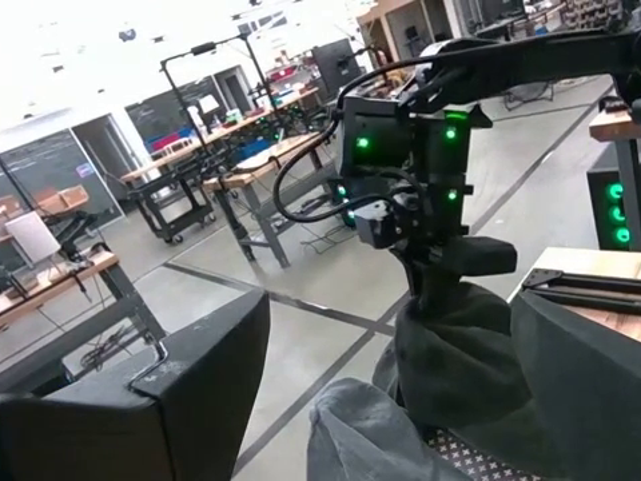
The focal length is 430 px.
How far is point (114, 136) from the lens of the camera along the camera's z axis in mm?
5671

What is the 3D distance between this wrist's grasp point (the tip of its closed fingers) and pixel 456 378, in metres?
0.366

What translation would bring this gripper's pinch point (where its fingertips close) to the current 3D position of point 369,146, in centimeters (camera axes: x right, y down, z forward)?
(2.7, -10.9, 29.8)

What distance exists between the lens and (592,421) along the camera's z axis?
0.241 feet

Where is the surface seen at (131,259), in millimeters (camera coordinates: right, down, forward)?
(-2325, 240, 5544)

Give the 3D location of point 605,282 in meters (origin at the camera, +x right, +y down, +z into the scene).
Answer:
(0.516, 0.076, 0.736)

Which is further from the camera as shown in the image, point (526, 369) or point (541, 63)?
point (541, 63)

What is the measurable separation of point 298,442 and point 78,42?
17.658ft

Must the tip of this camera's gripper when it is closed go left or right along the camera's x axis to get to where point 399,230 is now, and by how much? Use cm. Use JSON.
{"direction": "right", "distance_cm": 5.7}

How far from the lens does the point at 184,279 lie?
4.407m

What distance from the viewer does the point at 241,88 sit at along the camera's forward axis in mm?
5468

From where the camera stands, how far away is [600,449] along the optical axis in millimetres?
72

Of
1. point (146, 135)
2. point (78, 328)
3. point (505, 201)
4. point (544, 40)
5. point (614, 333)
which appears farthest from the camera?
point (146, 135)

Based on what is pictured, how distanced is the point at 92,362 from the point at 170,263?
214.5 cm

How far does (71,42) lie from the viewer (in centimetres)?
522.4

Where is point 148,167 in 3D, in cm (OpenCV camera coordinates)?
(-210.1, -89.7, 551.1)

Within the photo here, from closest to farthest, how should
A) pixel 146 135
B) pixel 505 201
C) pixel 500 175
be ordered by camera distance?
pixel 505 201 < pixel 500 175 < pixel 146 135

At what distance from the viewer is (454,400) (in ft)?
1.419

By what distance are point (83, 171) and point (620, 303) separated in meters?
6.012

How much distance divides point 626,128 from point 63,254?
3.125m

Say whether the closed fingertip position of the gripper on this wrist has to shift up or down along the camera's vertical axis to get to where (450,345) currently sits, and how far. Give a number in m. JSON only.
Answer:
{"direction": "down", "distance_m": 0.089}

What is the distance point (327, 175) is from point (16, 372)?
100.53 inches

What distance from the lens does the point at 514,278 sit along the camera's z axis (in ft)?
7.677

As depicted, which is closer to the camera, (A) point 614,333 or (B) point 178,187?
(A) point 614,333

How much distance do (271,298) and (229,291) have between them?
539 millimetres

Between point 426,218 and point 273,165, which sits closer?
point 426,218

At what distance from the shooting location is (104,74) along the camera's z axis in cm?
547.8
